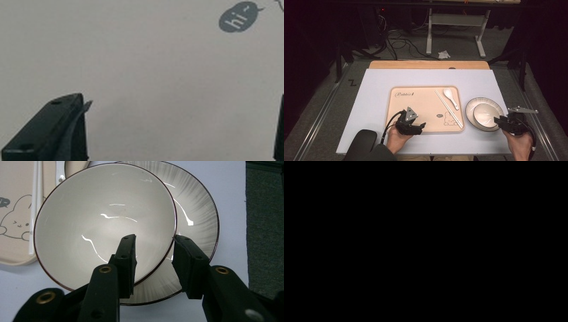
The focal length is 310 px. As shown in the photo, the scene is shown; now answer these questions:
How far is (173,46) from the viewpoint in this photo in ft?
0.591

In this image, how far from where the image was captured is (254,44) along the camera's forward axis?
179 mm

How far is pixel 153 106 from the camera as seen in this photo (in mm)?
158

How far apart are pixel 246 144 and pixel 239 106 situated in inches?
0.83

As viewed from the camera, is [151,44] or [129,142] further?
[151,44]

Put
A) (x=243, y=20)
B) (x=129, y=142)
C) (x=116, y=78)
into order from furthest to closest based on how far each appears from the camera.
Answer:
(x=243, y=20) > (x=116, y=78) > (x=129, y=142)

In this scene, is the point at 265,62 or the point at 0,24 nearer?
the point at 265,62

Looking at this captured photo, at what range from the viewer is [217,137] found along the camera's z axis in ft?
0.484

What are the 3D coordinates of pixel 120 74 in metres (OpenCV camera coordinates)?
(-0.011, -0.003, 0.170)

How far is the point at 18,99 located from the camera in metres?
0.163

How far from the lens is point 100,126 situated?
153 mm

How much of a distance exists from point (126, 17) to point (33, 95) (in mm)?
73

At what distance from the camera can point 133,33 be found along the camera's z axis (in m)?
0.187

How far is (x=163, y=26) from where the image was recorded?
18.9cm

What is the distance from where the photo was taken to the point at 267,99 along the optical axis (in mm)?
158

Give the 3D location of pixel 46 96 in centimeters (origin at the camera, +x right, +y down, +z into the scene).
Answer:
(-5.1, 0.9, 16.4)

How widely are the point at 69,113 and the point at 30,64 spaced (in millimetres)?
101

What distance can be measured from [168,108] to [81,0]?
0.316 ft

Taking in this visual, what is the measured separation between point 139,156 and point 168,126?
2.1 centimetres

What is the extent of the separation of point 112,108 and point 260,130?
7.6cm

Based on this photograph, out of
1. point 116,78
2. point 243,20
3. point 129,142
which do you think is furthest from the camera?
point 243,20

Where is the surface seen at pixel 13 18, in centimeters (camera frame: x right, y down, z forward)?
(-8.0, -3.8, 19.6)
